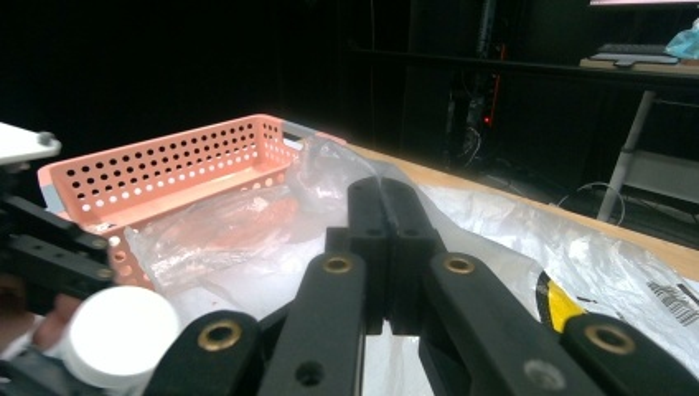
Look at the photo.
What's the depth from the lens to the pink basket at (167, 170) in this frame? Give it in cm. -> 50.4 cm.
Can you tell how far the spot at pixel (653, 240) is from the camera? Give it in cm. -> 40.7 cm.
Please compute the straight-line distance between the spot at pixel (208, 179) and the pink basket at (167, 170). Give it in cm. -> 5.8 cm.
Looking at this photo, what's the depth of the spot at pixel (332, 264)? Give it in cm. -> 7.3 cm.
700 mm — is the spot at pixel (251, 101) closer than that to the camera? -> Nope.
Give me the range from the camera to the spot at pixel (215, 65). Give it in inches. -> 43.5 in.
